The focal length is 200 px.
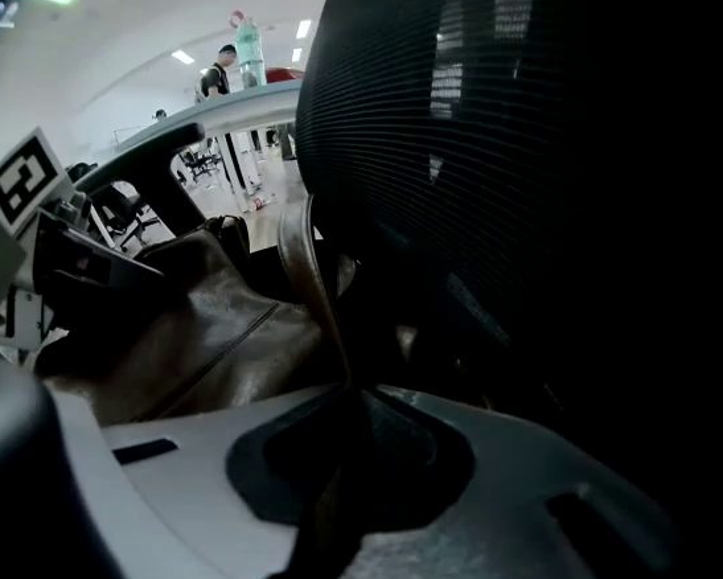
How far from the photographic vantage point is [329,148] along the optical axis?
149mm

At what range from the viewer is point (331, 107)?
0.409ft

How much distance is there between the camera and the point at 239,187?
1.42 meters

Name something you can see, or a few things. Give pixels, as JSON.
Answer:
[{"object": "bag", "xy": [194, 329]}]

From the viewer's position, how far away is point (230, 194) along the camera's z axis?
78.84 inches

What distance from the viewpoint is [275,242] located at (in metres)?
1.17

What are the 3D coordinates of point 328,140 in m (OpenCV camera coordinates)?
(-0.028, -0.129, 0.146)

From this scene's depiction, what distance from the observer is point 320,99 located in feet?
0.43

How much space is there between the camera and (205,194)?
2209 mm

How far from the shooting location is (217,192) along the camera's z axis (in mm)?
2176
